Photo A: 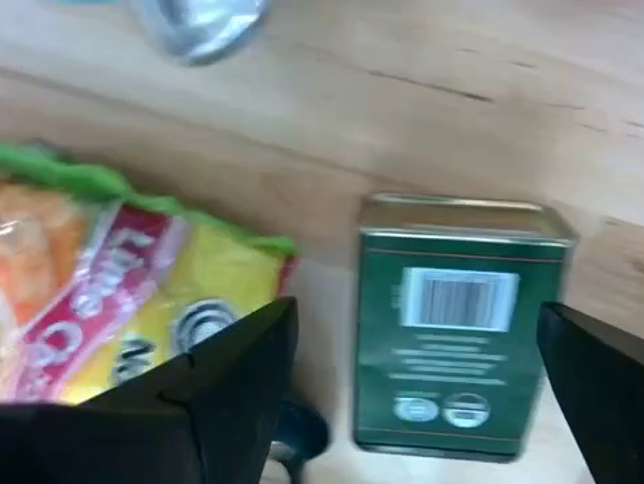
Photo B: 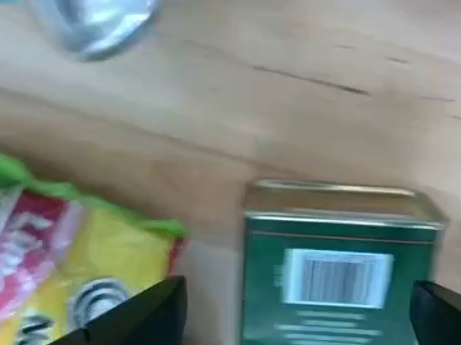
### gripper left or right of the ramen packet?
Right.

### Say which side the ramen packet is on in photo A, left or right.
Left.

